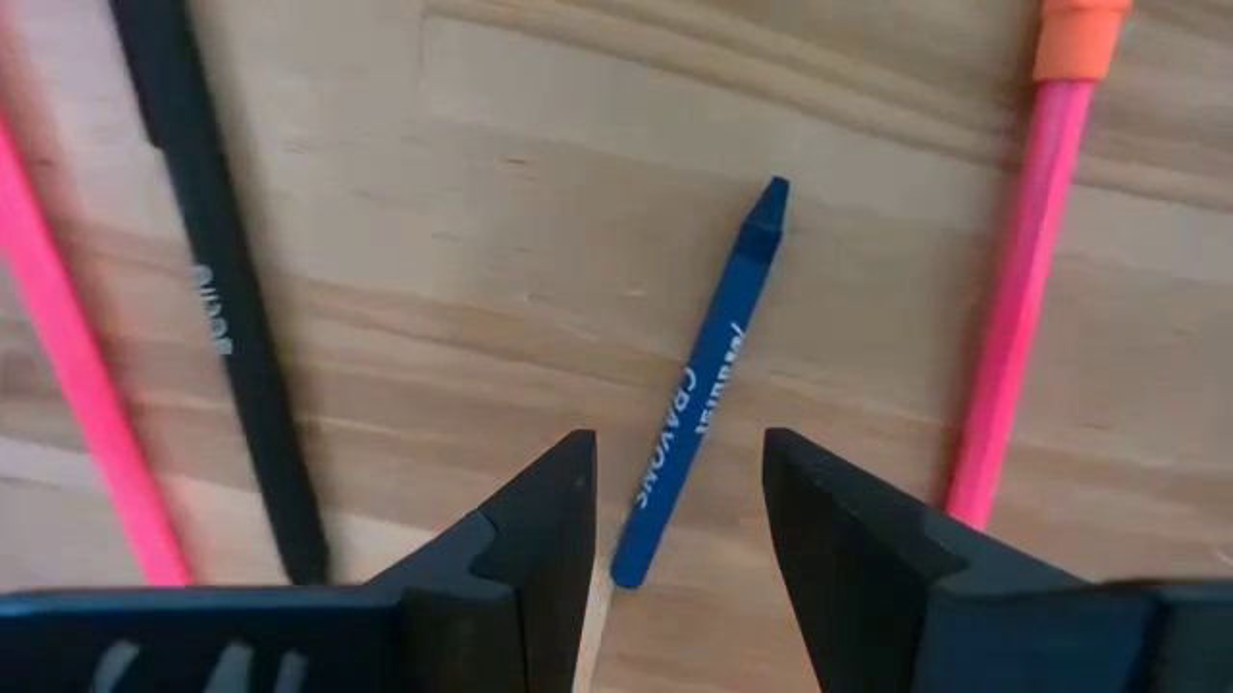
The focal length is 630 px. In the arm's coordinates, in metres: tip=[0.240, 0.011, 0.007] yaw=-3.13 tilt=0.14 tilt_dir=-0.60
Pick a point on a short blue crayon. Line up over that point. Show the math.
Short blue crayon: pixel (704, 397)
Going straight down, the gripper lands at: (691, 420)
Error right in the image ≈ 0.002 m
Error up in the image ≈ 0.005 m
Image right, in the arm's axes = (cos(yaw), sin(yaw)) = (cos(-3.13), sin(-3.13)) = (-1.000, -0.012)
Image up, in the arm's axes = (-sin(yaw), cos(yaw)) = (0.012, -1.000)
Move = error right · image right + error up · image up = 0.002 · (-1.000, -0.012) + 0.005 · (0.012, -1.000) = (-0.002, -0.005) m
New position = tip + move = (0.240, 0.011) + (-0.002, -0.005) = (0.238, 0.006) m
Distance to move = √((-0.002)² + (-0.005)²) = 0.005 m
Already lined up (within 0.02 m)? 0.005 < 0.02, so yes
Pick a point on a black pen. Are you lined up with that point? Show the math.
Black pen: pixel (209, 289)
Going straight down, the gripper lands at: (691, 420)
Error right in the image ≈ -0.094 m
Error up in the image ≈ 0.025 m
Image right, in the arm's axes = (cos(yaw), sin(yaw)) = (cos(-3.13), sin(-3.13)) = (-1.000, -0.012)
Image up, in the arm's axes = (-sin(yaw), cos(yaw)) = (0.012, -1.000)
Move = error right · image right + error up · image up = -0.094 · (-1.000, -0.012) + 0.025 · (0.012, -1.000) = (0.094, -0.024) m
New position = tip + move = (0.240, 0.011) + (0.094, -0.024) = (0.334, -0.013) m
Distance to move = √(0.094² + (-0.024)²) = 0.097 m
Lined up (within 0.02 m)? 0.097 ≥ 0.02, so no
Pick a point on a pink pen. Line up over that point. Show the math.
Pink pen: pixel (1016, 272)
Going straight down, the gripper lands at: (691, 420)
Error right in the image ≈ 0.058 m
Error up in the image ≈ 0.030 m
Image right, in the arm's axes = (cos(yaw), sin(yaw)) = (cos(-3.13), sin(-3.13)) = (-1.000, -0.012)
Image up, in the arm's axes = (-sin(yaw), cos(yaw)) = (0.012, -1.000)
Move = error right · image right + error up · image up = 0.058 · (-1.000, -0.012) + 0.030 · (0.012, -1.000) = (-0.058, -0.031) m
New position = tip + move = (0.240, 0.011) + (-0.058, -0.031) = (0.182, -0.020) m
Distance to move = √((-0.058)² + (-0.031)²) = 0.066 m
Already lined up (within 0.02 m)? 0.066 ≥ 0.02, so no
